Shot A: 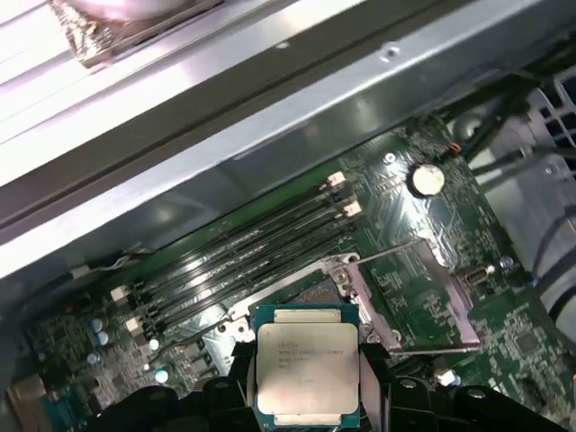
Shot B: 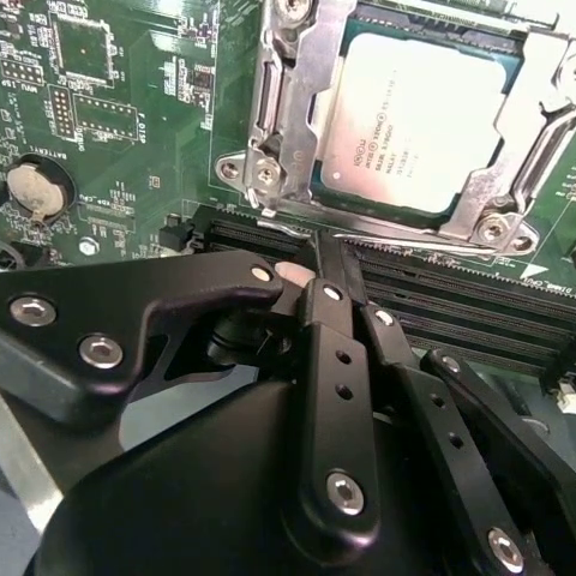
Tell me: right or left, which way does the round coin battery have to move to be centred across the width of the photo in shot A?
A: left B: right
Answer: A
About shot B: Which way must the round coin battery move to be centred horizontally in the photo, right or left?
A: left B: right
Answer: B
